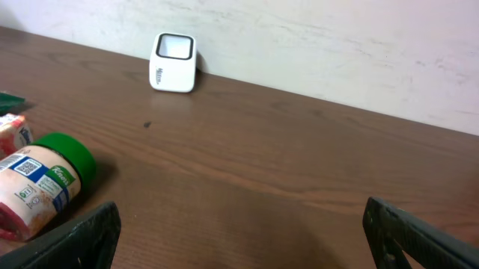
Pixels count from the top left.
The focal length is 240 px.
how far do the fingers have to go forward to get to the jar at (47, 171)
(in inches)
4.2
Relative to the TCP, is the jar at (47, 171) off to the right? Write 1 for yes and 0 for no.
0
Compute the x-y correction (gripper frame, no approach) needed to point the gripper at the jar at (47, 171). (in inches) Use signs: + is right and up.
-6.6, -1.9
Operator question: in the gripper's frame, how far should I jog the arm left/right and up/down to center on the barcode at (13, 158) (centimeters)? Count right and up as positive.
-19.4, -3.5
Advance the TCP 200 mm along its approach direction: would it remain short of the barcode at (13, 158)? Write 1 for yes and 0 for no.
0
